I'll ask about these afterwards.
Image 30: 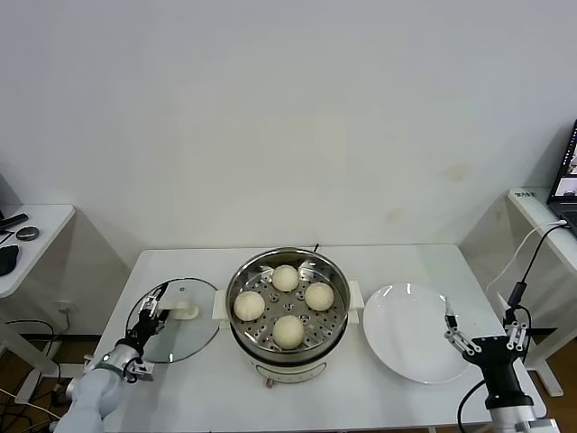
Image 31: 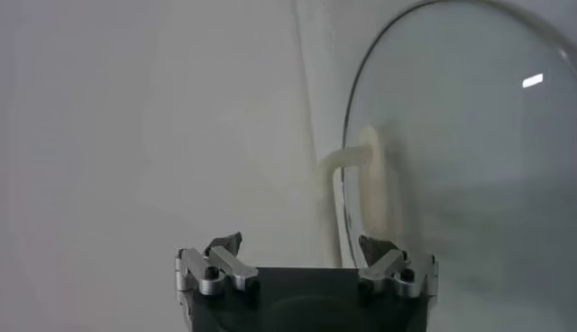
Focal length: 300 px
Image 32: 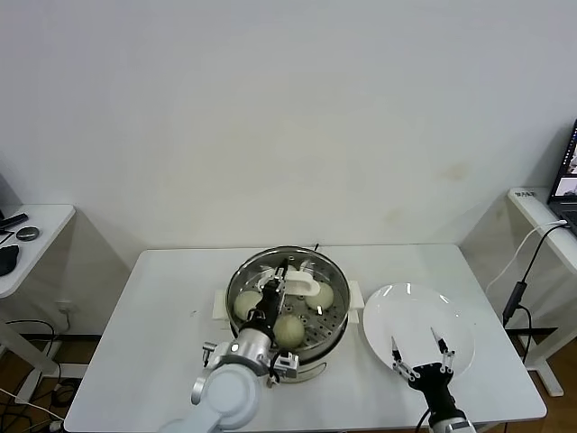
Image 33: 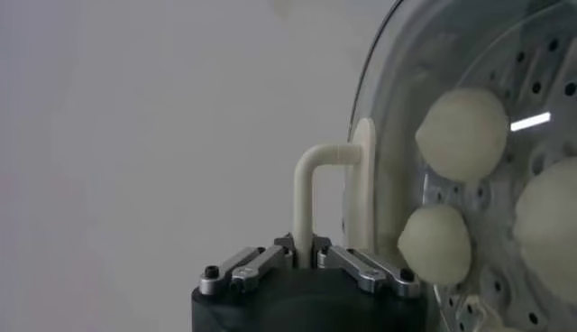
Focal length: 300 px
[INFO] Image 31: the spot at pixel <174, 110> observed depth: 50.9 centimeters.
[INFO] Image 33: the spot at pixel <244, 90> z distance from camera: 59.2 centimeters.
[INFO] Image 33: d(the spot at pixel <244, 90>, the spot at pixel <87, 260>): 41.8 centimeters.
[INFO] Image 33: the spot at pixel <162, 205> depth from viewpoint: 54.2 centimeters.
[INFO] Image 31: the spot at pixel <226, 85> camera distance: 53.1 centimeters.
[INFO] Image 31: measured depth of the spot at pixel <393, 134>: 25.1 centimeters.
